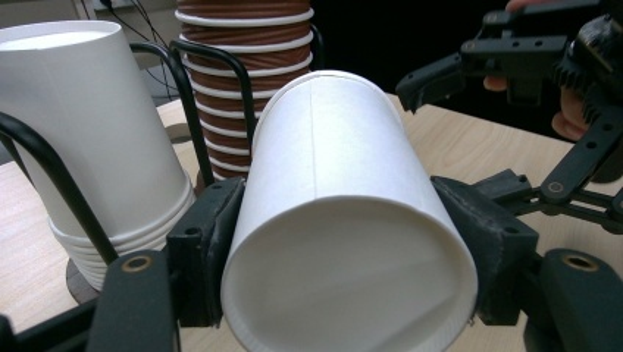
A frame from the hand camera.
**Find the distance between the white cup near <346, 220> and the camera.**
6.2 cm

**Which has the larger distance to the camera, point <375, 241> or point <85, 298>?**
point <85, 298>

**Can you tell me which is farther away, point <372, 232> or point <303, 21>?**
point <303, 21>

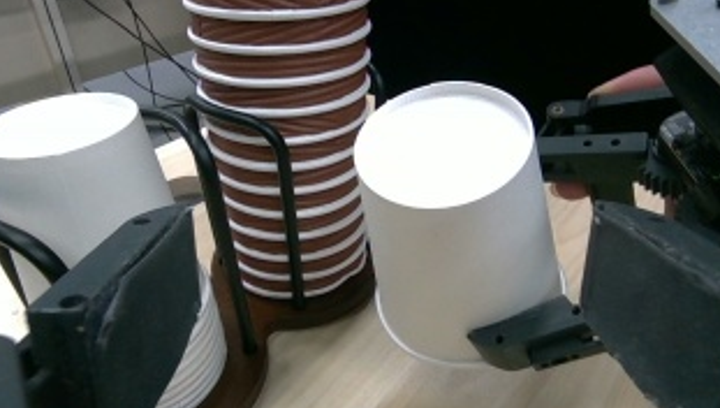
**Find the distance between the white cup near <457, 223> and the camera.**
14.8 cm

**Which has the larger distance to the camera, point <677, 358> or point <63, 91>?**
point <63, 91>

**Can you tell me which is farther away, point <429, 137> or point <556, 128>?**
point <556, 128>

